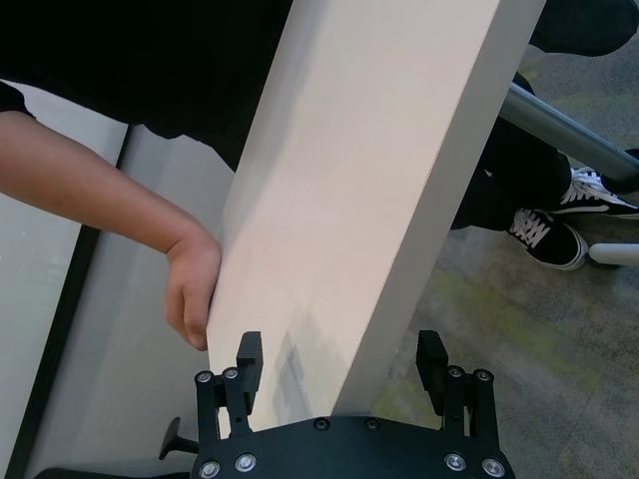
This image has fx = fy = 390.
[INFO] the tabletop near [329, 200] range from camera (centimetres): 18.6
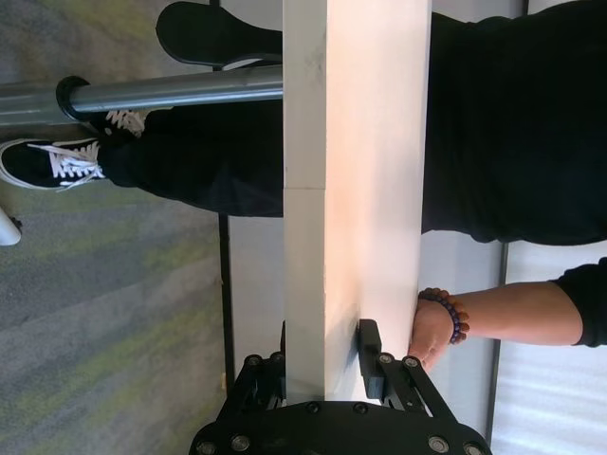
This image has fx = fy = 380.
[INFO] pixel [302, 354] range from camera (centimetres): 12.5
